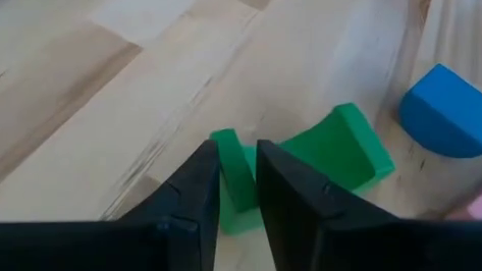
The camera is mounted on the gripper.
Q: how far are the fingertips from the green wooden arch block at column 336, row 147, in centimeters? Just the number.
3.6
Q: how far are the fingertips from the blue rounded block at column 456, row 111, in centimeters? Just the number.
10.4
